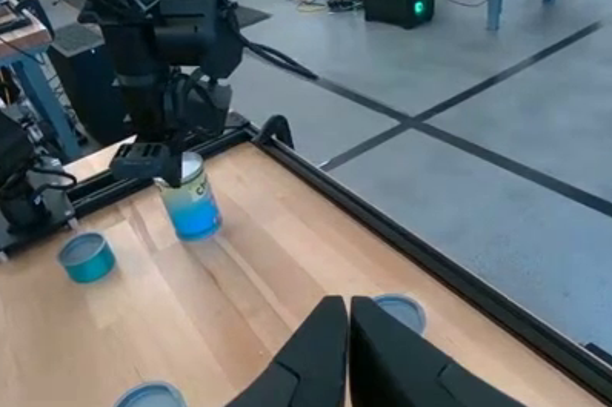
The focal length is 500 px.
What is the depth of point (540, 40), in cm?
306.3
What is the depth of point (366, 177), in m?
2.238
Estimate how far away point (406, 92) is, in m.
2.804
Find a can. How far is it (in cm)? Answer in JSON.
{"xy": [191, 201], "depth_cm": 62.9}
